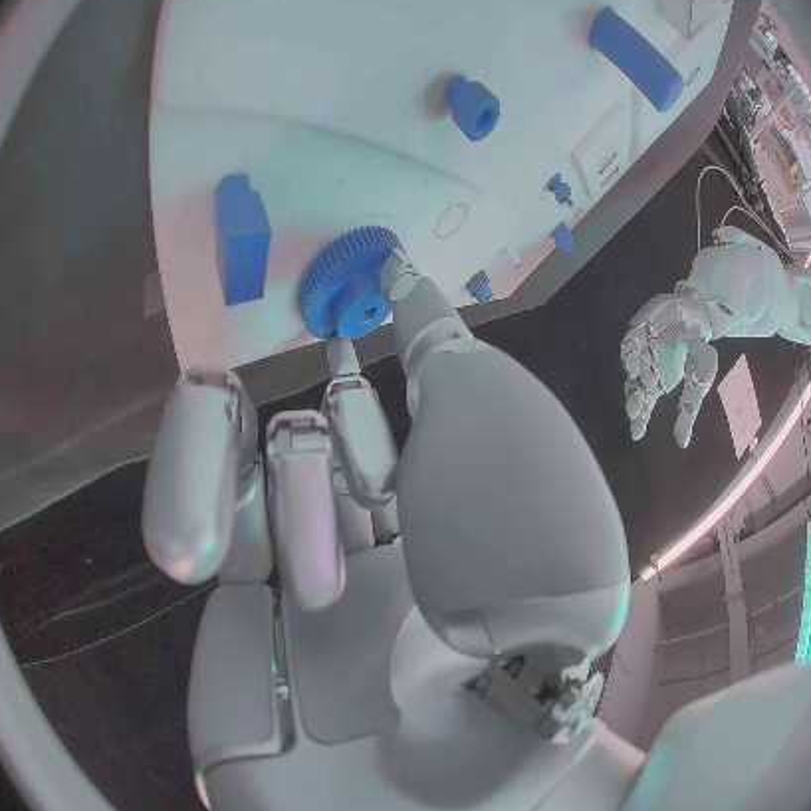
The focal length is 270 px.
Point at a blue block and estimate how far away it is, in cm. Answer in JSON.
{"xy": [242, 238], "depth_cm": 5.5}
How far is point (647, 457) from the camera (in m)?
0.755
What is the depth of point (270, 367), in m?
0.161
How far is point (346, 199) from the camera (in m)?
0.096
